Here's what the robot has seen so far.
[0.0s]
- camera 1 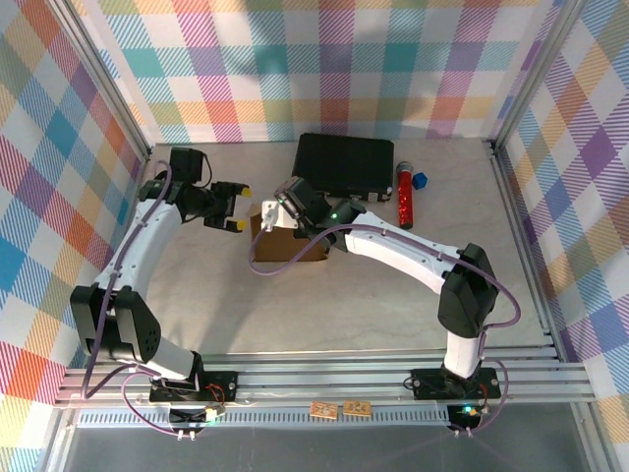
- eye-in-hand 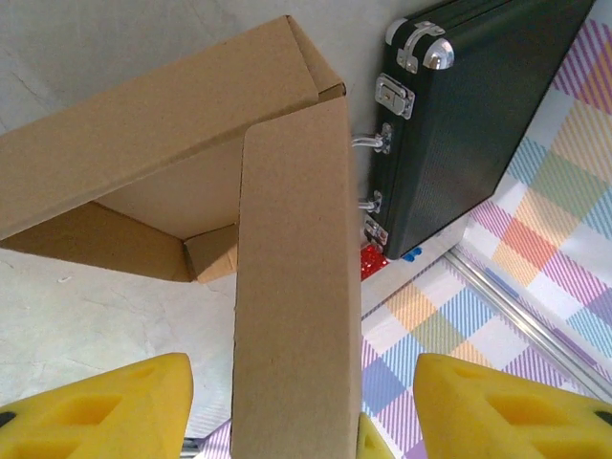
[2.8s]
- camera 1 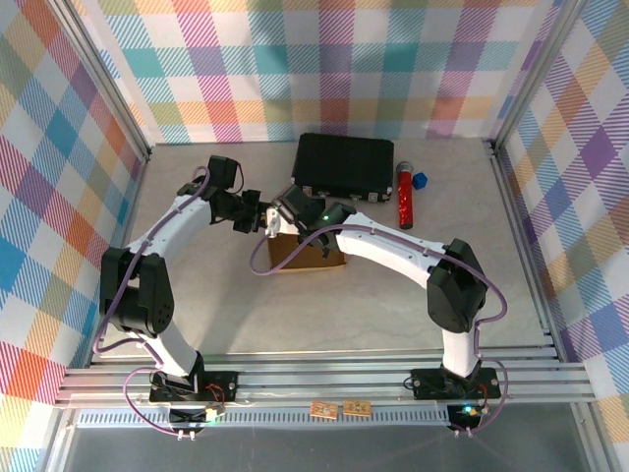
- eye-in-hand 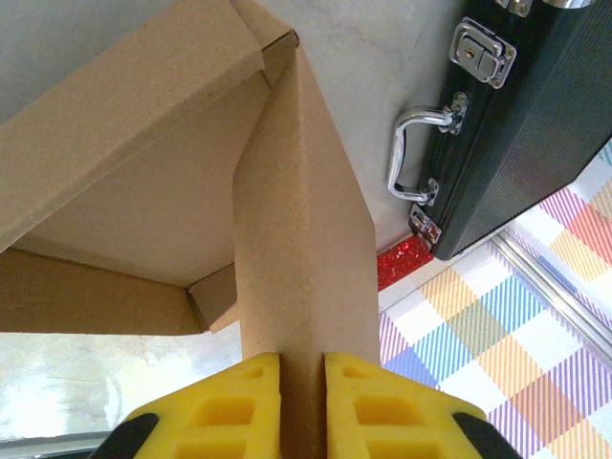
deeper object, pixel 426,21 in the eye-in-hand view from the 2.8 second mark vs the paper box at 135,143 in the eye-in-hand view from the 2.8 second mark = pixel 426,21 in the eye-in-hand view from the 2.8 second mark
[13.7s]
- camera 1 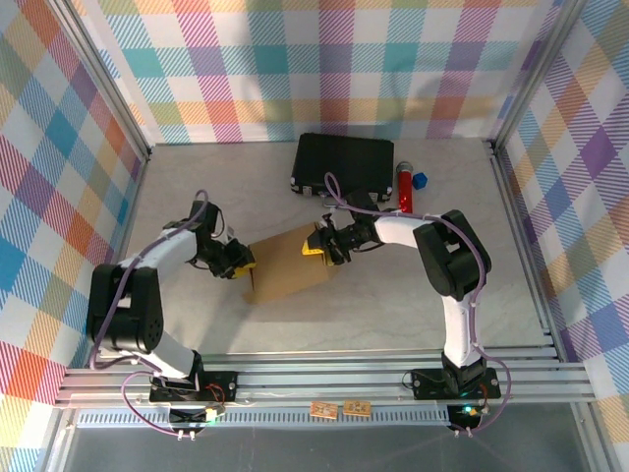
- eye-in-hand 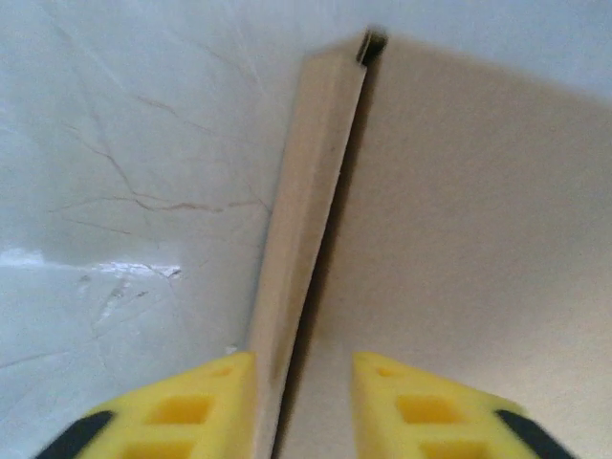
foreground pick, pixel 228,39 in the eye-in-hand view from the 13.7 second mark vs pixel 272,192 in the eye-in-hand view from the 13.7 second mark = pixel 228,39 in the eye-in-hand view from the 13.7 second mark
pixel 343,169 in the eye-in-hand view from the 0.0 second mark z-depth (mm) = 115
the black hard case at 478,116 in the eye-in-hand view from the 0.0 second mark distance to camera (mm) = 353
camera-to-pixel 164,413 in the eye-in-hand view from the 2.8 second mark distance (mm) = 63
